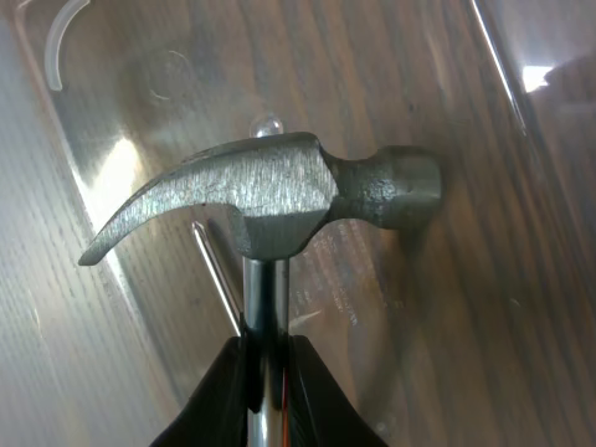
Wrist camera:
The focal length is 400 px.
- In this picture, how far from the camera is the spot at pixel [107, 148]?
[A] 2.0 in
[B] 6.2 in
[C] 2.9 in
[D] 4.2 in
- [B]
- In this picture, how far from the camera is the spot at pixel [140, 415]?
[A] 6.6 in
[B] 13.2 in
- [A]
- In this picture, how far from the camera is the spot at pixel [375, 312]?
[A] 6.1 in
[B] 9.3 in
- [A]
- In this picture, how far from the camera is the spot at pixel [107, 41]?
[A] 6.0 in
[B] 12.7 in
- [A]
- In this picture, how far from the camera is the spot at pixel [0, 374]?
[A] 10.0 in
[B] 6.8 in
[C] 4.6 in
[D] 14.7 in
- [B]
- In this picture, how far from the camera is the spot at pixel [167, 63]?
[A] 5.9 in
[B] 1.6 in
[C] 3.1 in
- [A]
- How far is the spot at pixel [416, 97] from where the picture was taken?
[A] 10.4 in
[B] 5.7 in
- [B]
